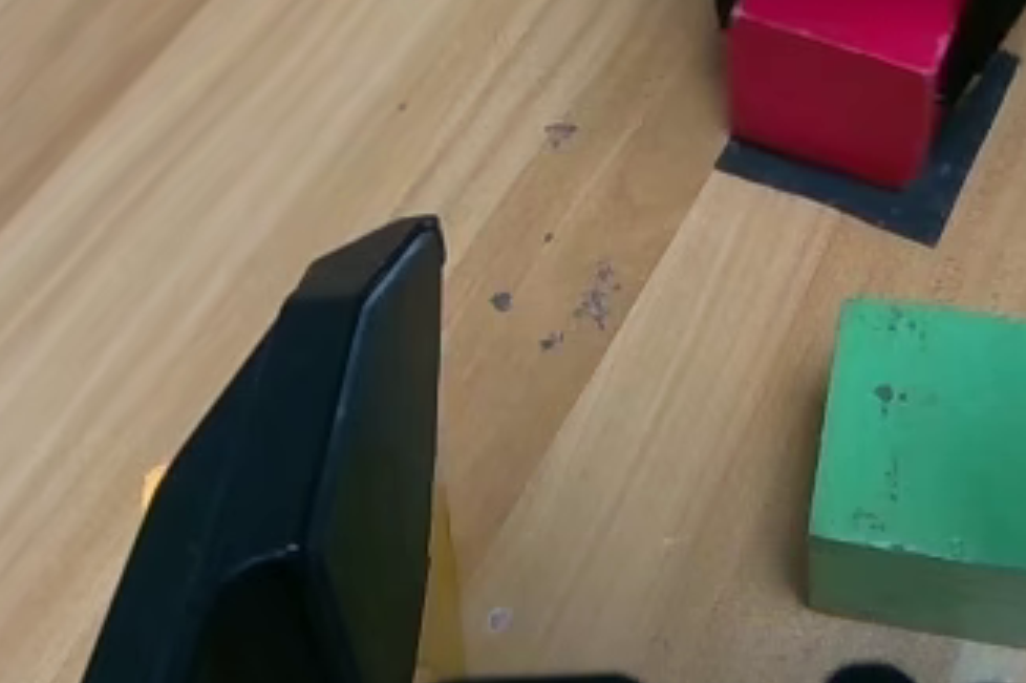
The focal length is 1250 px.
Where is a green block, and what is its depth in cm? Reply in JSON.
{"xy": [961, 467], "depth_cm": 18.3}
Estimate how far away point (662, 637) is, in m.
0.212
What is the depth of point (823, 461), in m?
0.186
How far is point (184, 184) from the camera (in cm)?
27.9
